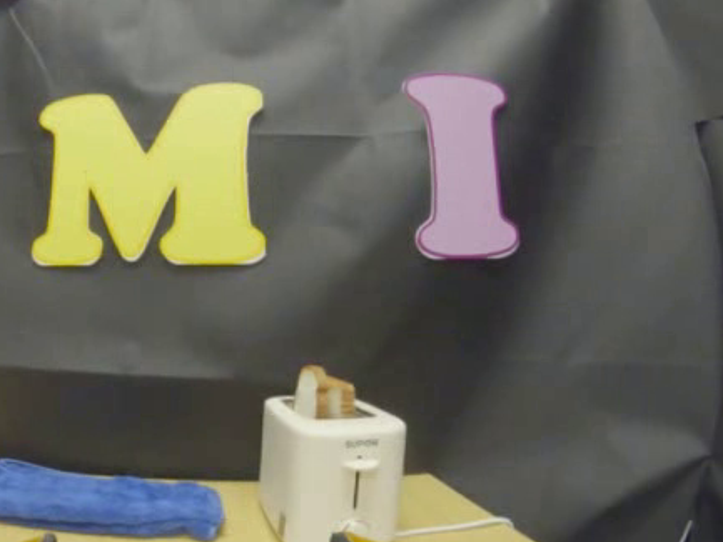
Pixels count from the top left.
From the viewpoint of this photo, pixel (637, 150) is 77.0 centimetres away.
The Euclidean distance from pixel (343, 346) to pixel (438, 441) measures 22.5 centimetres.
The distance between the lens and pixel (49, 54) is 78.5 centimetres.
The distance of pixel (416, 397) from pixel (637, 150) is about 56.6 centimetres.
